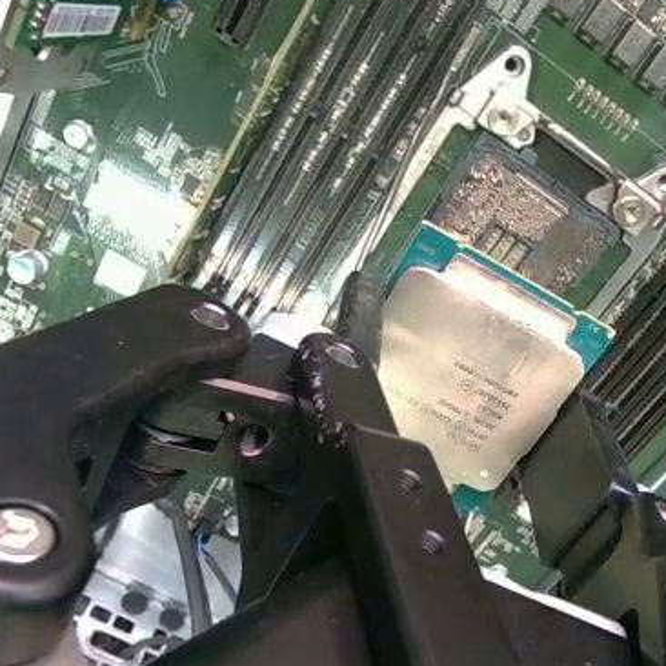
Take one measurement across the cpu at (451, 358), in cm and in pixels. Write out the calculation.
Actual size: about 4.1 cm
Endpoints: (384, 318), (552, 419)
Apparent size = sqrt((552 - 384)^2 + (419 - 318)^2) = 196 px
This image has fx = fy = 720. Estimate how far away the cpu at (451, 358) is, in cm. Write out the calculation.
Depth = focal length * actual size / apparent size = 720 * 4.1 / 196 = 15.1 cm
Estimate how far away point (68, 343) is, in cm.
8.4
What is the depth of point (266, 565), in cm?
9.8
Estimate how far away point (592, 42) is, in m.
0.194
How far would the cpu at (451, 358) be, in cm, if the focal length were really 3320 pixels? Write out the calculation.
Depth = focal length * actual size / apparent size = 3320 * 4.1 / 196 = 69.4 cm
